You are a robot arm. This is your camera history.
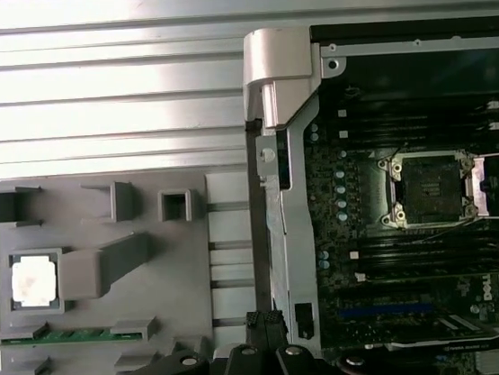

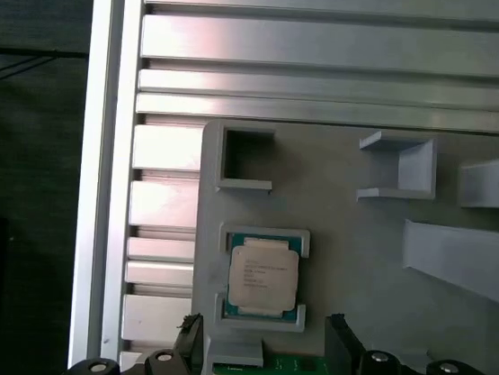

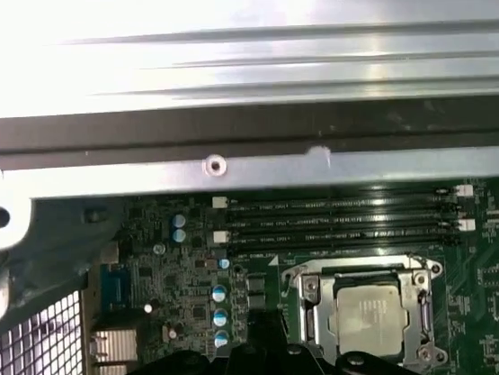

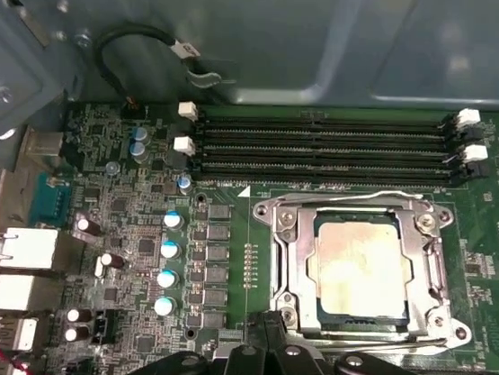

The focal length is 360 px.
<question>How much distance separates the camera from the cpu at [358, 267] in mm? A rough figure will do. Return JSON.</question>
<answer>{"result_mm": 169}</answer>
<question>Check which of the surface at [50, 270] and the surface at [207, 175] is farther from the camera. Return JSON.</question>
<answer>{"result": "surface at [207, 175]"}</answer>
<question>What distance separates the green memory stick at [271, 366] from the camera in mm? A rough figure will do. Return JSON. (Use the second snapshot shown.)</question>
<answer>{"result_mm": 222}</answer>
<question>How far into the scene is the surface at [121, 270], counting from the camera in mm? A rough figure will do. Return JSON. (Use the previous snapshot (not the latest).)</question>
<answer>{"result_mm": 222}</answer>
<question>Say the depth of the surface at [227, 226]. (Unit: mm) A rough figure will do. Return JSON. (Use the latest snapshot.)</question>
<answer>{"result_mm": 179}</answer>
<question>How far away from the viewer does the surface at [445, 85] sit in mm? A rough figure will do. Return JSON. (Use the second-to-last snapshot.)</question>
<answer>{"result_mm": 257}</answer>
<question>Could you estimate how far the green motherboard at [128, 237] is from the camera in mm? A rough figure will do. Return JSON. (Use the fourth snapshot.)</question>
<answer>{"result_mm": 181}</answer>
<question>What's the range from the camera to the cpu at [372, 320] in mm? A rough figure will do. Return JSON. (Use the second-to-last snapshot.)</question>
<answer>{"result_mm": 219}</answer>
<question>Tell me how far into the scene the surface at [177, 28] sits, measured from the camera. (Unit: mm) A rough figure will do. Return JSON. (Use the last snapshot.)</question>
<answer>{"result_mm": 155}</answer>
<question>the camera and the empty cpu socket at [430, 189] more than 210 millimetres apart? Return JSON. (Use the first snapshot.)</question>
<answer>{"result": true}</answer>
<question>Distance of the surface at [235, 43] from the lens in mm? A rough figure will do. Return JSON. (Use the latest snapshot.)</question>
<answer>{"result_mm": 165}</answer>
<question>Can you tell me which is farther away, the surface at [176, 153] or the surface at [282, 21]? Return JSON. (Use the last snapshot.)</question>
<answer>{"result": "surface at [176, 153]"}</answer>
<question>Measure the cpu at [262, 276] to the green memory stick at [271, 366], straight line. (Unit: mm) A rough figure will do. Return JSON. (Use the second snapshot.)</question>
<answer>{"result_mm": 55}</answer>
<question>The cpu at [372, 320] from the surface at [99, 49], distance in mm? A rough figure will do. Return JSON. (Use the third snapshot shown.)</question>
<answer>{"result_mm": 257}</answer>
